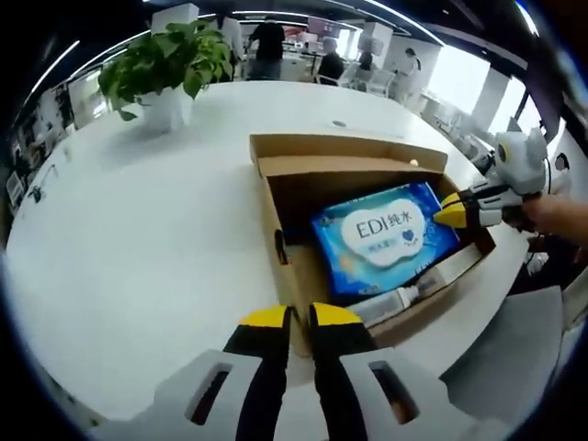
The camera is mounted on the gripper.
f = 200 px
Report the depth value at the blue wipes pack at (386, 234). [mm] From the lens, the blue wipes pack at (386, 234) is about 201 millimetres away.
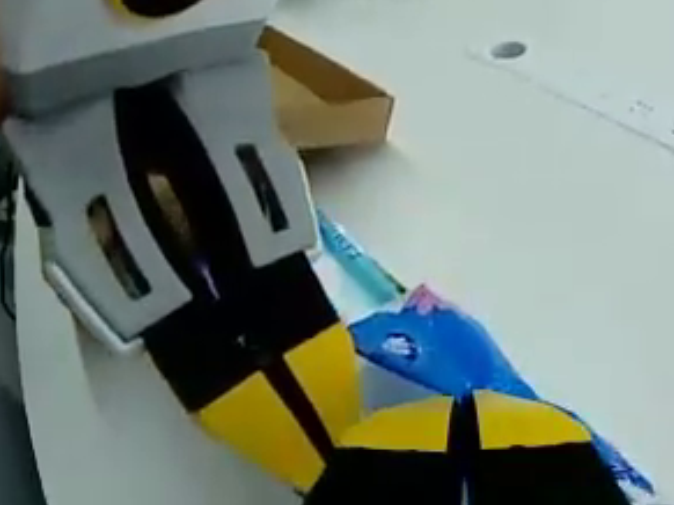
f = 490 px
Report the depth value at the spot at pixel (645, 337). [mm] From the lens, the spot at pixel (645, 337) is about 242 millimetres away.
